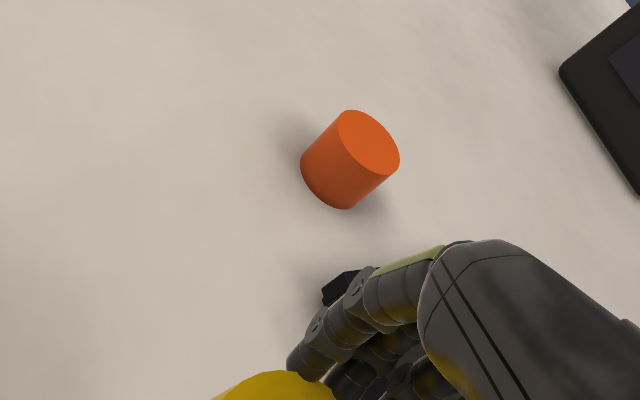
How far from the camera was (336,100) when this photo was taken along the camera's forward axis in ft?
1.773

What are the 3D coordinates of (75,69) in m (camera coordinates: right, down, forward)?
(-0.158, -0.084, 0.380)

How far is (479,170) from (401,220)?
173 mm

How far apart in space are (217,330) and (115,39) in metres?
0.221

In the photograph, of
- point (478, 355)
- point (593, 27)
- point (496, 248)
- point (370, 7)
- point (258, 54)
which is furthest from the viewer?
point (593, 27)

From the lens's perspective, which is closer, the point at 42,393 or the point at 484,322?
the point at 484,322

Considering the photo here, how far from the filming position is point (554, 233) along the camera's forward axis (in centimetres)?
65.5

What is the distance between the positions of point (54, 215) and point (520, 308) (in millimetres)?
278

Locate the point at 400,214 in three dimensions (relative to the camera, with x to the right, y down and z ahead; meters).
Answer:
(0.069, 0.012, 0.504)

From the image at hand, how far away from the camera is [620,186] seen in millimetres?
861

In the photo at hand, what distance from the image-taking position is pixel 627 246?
756 millimetres

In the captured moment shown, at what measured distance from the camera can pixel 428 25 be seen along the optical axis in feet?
2.499

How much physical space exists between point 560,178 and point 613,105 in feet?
0.748

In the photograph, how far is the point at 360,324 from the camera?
18.2 cm

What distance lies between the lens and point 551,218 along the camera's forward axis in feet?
2.200

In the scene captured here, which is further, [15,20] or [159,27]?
[159,27]

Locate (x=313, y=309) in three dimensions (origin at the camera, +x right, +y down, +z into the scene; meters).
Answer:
(-0.004, 0.072, 0.390)

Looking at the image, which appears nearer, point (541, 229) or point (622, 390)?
point (622, 390)

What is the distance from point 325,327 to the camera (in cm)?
19.1

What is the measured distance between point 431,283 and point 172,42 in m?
0.372

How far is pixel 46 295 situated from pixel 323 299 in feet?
0.566

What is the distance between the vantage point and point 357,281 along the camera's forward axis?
0.184 m

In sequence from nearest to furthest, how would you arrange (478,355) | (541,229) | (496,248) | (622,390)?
(622,390) < (478,355) < (496,248) < (541,229)
